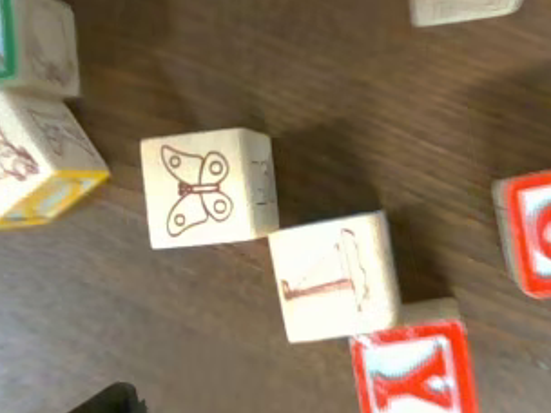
Of the spot at pixel <368, 203> and the spot at pixel <62, 307>, which lies nearer to the camera? Answer in a sentence.
=> The spot at pixel <368, 203> is closer to the camera.
What's the distance to the spot at pixel <298, 192> from the camera position? [inches] Tell me briefly.
=> About 7.4 inches from the camera.
Can you tell how far the spot at pixel <479, 259> is from the camera? [inches] Tell me briefly.
=> Estimated at 6.9 inches.
What's the length of the vector from the spot at pixel <62, 307> to the spot at pixel <254, 84>? [inches] Tell me briefly.
=> Looks like 4.0 inches.
Depth estimate for the spot at pixel <443, 91>, please. [inches] Tell me briefly.
=> Looks like 7.0 inches.
Give me the range from the camera to the spot at pixel <252, 37>. [inches] Tell me briefly.
=> Depth: 7.6 inches.
If I'm looking through this camera, how far away is the spot at pixel <254, 84>? [inches] Tell me briefly.
=> Estimated at 7.6 inches.
